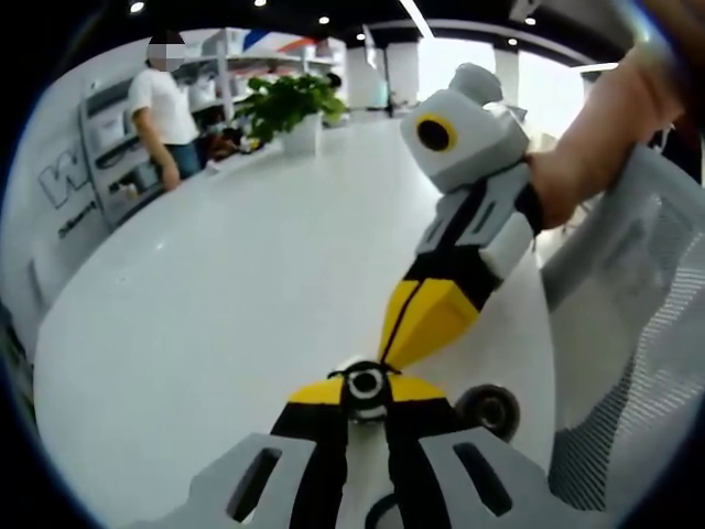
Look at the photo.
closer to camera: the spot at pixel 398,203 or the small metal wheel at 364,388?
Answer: small metal wheel at 364,388
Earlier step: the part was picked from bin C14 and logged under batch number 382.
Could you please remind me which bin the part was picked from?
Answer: Bin C14
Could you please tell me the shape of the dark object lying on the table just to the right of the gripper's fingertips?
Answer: Round, like a ring
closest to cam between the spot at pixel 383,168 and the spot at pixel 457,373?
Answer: spot at pixel 457,373
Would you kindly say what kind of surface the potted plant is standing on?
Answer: A white tabletop
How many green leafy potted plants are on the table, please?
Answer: One
